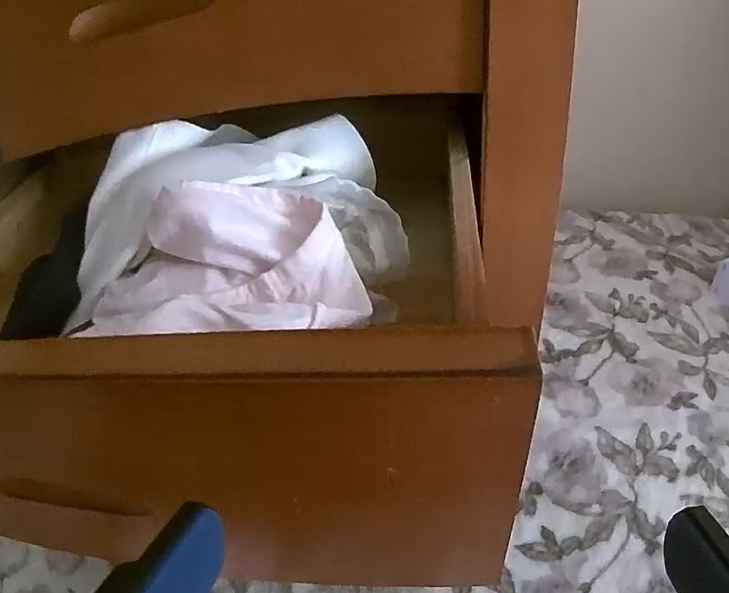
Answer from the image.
1. How far from the camera would you say pixel x=701, y=383 is, in inches?
16.6 inches
2. Which object, the curved orange-brown wooden nightstand at pixel x=517, y=3 or pixel x=707, y=332, has more distance to the camera?
Pixel x=707, y=332
3. Can you tell how far pixel x=131, y=419 is from the camera, in inches?
5.9 inches
4. Need the closer of pixel x=216, y=69 and pixel x=665, y=203 to the camera.
Pixel x=216, y=69
